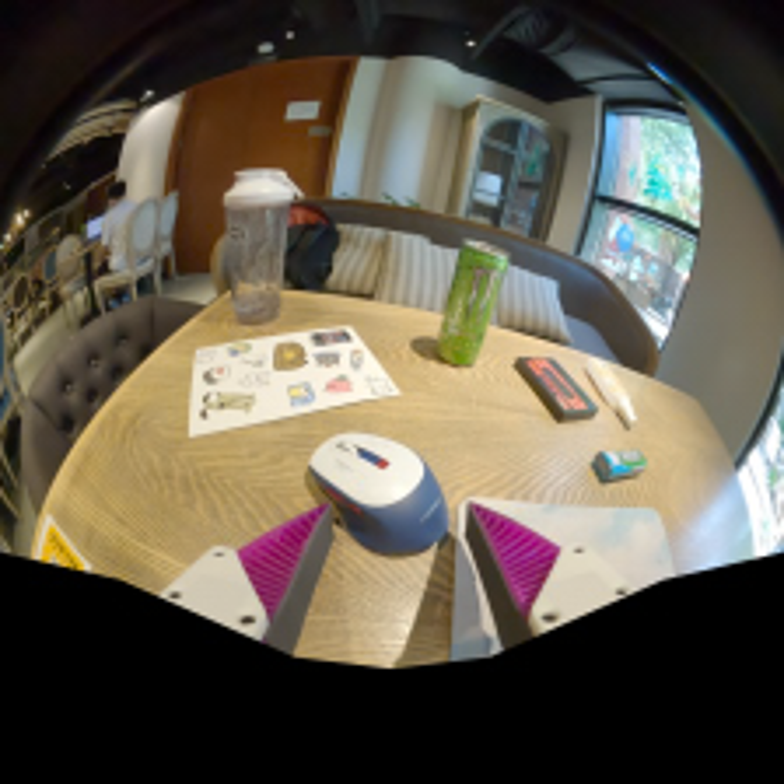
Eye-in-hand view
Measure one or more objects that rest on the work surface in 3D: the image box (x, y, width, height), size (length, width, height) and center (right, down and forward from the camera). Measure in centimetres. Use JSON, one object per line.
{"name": "white and blue computer mouse", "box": [308, 434, 140, 122], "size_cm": [10.0, 6.2, 3.8], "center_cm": [-0.9, 7.1, 20.4]}

